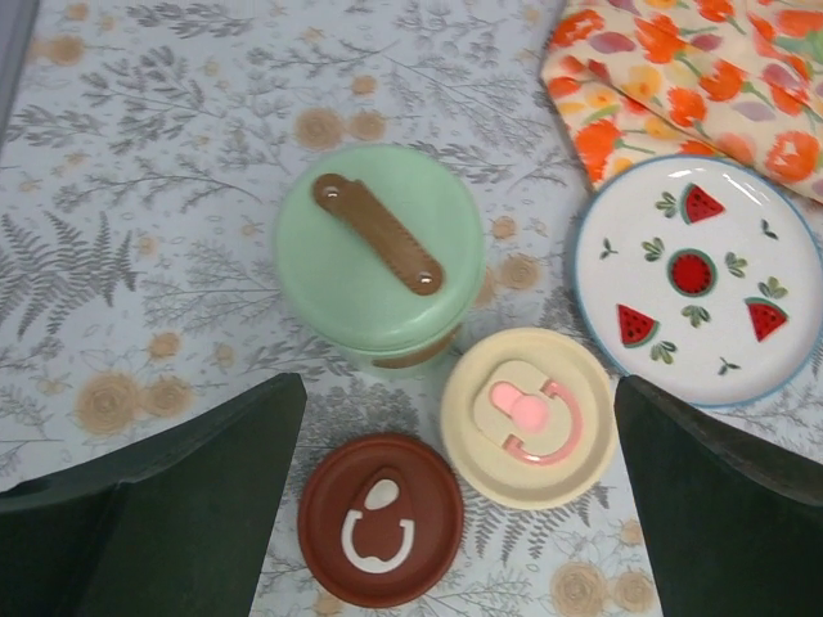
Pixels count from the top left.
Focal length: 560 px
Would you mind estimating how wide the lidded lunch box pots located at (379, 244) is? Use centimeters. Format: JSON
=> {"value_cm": 10.6}
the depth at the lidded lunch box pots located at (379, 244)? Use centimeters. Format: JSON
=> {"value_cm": 25.8}
